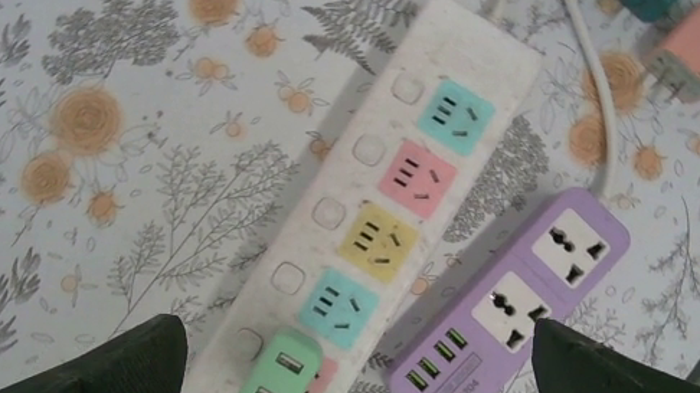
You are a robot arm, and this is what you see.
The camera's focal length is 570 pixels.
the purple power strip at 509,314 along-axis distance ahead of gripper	9.6 cm
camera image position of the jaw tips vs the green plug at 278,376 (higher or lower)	Higher
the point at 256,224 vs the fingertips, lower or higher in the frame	Higher
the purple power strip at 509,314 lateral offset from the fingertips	Right 8.4 cm
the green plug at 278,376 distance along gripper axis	4.2 cm
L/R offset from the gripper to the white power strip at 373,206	Right 0.9 cm
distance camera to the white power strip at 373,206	31.2 cm
